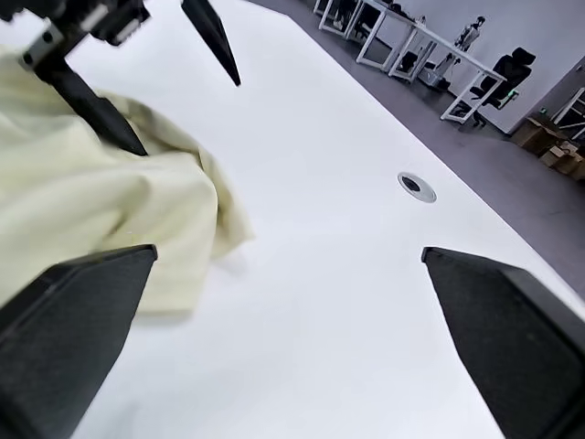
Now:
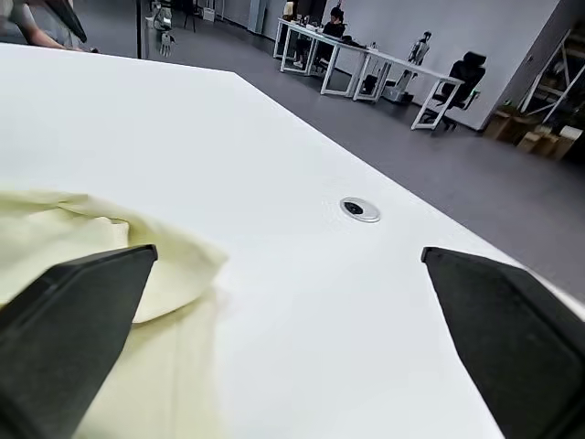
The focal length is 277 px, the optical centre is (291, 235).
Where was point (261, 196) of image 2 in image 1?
[324, 153]
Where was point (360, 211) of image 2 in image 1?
[417, 189]
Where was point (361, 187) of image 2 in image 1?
[417, 165]
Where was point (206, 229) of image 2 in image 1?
[275, 175]
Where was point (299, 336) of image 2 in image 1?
[369, 297]
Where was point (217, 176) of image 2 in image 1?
[280, 123]
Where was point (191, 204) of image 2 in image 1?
[258, 147]
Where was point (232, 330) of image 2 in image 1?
[309, 279]
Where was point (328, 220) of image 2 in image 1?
[388, 192]
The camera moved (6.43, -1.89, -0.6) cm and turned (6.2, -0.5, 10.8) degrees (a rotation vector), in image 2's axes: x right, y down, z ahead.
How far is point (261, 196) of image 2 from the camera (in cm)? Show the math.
In image 1: (324, 153)
Lens distortion: small
Corrected for the turn = (324, 153) rotated by (-6.2, 0.5, -10.8) degrees = (313, 180)
Parallax in x = 313 - 261 = 52 px
Pixels from centre = 313 - 291 = 22 px
Depth = (focal length * move right - pixels from centre * move ahead) / parallax = (277 * 6.43 - 22 * (-0.6)) / 52 = (1781.11 - (-13.2)) / 52 = 1794.31 / 52 = 34.5 cm
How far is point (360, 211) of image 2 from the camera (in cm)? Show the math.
In image 1: (417, 189)
Lens distortion: small
Corrected for the turn = (417, 189) rotated by (-6.2, 0.5, -10.8) degrees = (410, 196)
Parallax in x = 410 - 360 = 50 px
Pixels from centre = 410 - 291 = 119 px
Depth = (focal length * move right - pixels from centre * move ahead) / parallax = (277 * 6.43 - 119 * (-0.6)) / 50 = (1781.11 - (-71.4)) / 50 = 1852.51 / 50 = 37.1 cm
